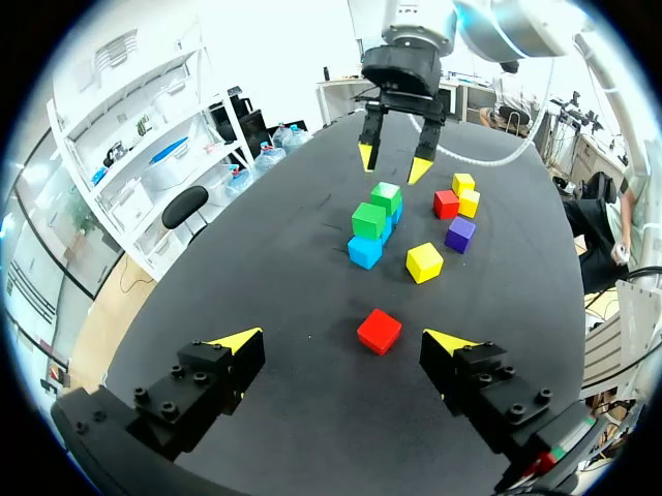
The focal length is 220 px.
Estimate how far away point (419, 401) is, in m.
0.16
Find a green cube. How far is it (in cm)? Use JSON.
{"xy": [368, 219], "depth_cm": 23.5}
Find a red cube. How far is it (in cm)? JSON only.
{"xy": [378, 333], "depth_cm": 18.4}
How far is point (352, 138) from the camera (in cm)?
54.3
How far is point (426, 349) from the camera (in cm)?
9.4
